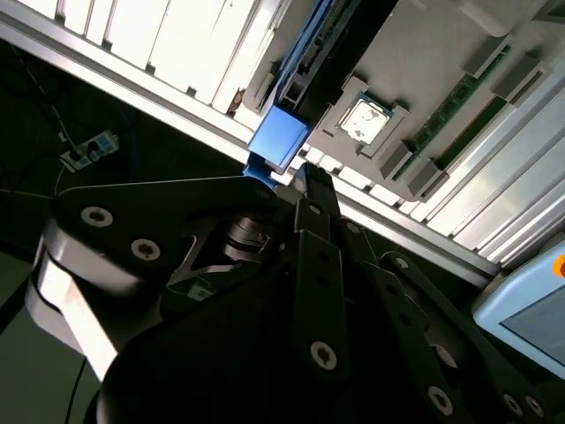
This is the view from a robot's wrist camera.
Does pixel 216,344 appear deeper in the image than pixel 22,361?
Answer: No.
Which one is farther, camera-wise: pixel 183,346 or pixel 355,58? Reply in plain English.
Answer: Between pixel 183,346 and pixel 355,58, the more distant from the lens is pixel 355,58.
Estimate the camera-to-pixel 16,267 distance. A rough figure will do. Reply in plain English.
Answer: Pixel 16,267 is at a depth of 146cm.
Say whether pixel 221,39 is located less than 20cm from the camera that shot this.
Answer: No.
